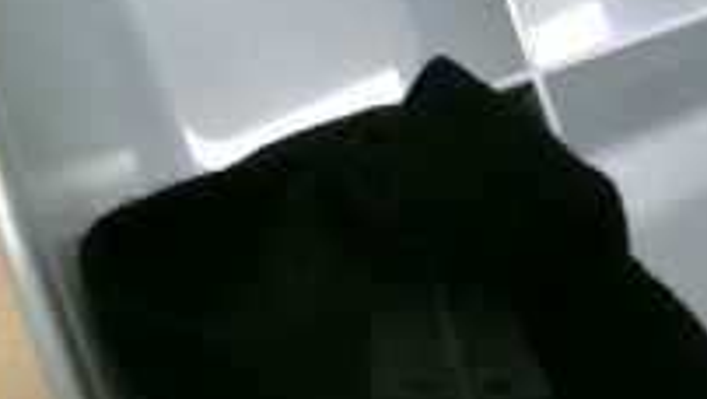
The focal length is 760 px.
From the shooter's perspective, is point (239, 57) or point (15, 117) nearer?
point (15, 117)

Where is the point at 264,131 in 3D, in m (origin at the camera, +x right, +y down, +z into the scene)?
(-0.018, -0.013, 0.155)

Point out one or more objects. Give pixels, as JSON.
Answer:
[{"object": "black cloth", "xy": [316, 267]}]

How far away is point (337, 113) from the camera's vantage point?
0.156 m

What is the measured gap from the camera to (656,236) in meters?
0.156

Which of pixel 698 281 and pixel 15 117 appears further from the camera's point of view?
pixel 698 281

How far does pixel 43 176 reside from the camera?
8.3 centimetres

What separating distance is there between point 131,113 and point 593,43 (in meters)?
0.093

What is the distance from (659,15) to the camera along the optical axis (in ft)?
0.528

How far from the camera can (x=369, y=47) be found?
157mm

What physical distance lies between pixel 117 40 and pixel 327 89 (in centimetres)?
4.1

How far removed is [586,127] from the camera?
156 millimetres

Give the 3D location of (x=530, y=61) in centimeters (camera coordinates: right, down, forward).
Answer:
(2.3, -1.8, 10.2)

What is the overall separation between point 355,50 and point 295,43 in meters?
0.012

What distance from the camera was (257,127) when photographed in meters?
0.155

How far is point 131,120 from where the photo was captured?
140 millimetres

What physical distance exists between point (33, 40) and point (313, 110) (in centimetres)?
6.5
